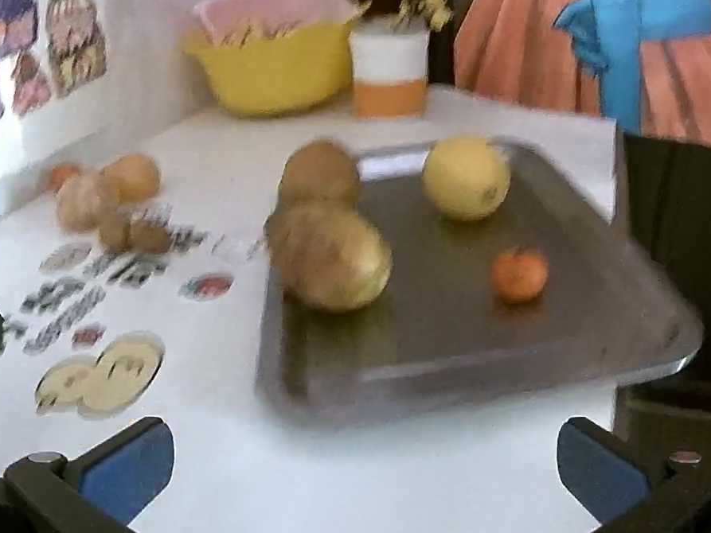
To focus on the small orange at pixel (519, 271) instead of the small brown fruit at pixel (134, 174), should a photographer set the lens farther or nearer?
nearer
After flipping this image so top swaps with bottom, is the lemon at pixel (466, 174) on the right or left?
right
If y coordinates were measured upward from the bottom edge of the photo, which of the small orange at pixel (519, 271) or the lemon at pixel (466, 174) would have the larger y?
the lemon
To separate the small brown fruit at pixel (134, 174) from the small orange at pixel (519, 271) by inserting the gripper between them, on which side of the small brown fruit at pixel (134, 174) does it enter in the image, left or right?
right
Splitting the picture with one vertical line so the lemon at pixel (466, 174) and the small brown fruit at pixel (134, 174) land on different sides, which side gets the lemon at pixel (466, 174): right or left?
right
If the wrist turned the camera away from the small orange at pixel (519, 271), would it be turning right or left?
left
